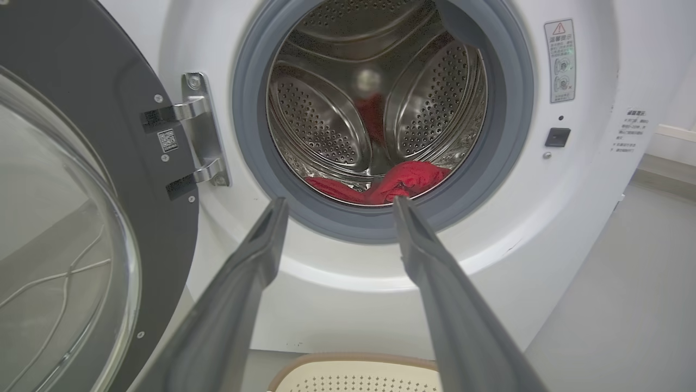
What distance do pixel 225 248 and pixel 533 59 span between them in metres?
0.453

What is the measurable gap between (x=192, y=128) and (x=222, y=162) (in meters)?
0.053

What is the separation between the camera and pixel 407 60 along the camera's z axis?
24.47 inches

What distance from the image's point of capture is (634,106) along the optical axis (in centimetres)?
26.3

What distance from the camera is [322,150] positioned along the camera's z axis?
74.7 centimetres

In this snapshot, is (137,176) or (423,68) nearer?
(137,176)

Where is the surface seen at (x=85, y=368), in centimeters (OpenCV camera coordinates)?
(-21.5, 14.9, 20.9)

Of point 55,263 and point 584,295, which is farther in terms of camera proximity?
point 584,295

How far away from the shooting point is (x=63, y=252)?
0.217 meters

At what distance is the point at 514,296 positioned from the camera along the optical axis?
1.362 ft

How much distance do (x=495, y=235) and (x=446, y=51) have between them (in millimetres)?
453

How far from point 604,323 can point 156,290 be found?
35.62 inches

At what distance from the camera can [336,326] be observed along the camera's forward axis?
1.592 feet

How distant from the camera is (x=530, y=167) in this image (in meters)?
0.327

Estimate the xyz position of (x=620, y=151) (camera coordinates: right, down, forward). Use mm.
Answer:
(309, -41, 288)

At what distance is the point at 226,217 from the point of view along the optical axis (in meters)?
0.390

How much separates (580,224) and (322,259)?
36.0 cm

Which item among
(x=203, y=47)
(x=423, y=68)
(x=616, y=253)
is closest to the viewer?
(x=203, y=47)

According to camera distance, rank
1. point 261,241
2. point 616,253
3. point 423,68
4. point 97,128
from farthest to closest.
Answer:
point 616,253
point 423,68
point 97,128
point 261,241

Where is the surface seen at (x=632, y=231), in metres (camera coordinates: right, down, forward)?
(0.997, 0.151, 0.884)

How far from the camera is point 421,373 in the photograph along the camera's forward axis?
41.1 cm

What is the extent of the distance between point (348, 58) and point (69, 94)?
1.723 ft

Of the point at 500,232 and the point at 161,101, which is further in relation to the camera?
the point at 500,232
